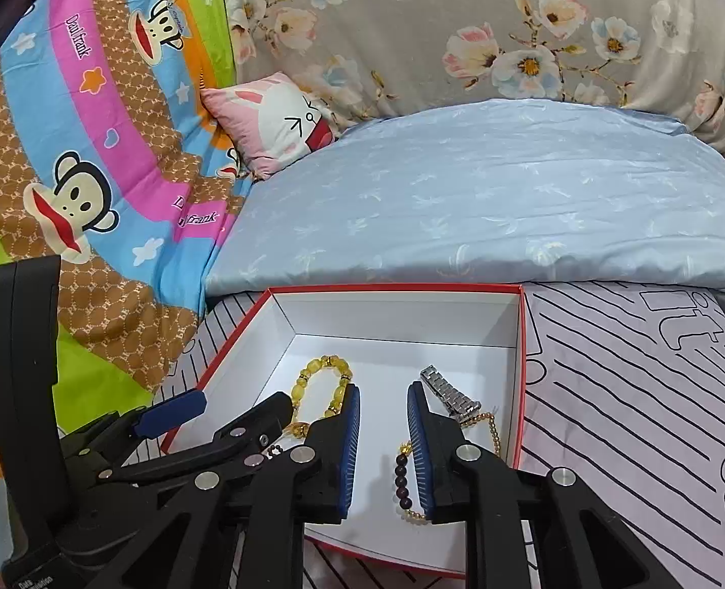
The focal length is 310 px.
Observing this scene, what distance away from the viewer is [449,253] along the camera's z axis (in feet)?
0.99

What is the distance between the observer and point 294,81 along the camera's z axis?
2.953 feet

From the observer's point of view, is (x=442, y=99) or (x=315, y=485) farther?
(x=442, y=99)

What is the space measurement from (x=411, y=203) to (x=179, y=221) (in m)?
0.43

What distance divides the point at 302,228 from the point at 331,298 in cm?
21.3

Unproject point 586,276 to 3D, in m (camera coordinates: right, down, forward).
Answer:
(0.215, -0.022, 0.249)

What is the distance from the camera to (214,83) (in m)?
0.71

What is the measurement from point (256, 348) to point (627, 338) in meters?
0.34

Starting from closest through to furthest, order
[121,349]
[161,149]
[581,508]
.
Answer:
[581,508] → [121,349] → [161,149]

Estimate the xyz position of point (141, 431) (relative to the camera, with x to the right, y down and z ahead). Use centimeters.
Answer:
(-13.2, 7.7, 13.9)

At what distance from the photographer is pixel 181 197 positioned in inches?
21.31

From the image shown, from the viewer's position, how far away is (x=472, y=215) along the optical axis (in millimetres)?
350

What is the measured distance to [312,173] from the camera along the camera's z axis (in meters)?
0.68

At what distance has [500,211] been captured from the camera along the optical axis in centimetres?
34.0

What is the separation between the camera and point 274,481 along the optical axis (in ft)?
0.21

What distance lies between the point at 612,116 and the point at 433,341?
93.6 centimetres

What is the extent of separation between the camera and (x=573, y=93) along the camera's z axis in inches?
26.17

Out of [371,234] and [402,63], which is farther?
[402,63]

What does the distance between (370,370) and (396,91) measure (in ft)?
3.11

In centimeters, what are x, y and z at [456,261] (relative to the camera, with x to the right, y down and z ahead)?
(9.1, -3.3, 29.5)

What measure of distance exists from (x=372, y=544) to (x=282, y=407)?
107 mm

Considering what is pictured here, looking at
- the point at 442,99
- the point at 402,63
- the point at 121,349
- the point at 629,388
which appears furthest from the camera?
the point at 442,99

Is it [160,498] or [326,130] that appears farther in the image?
[326,130]
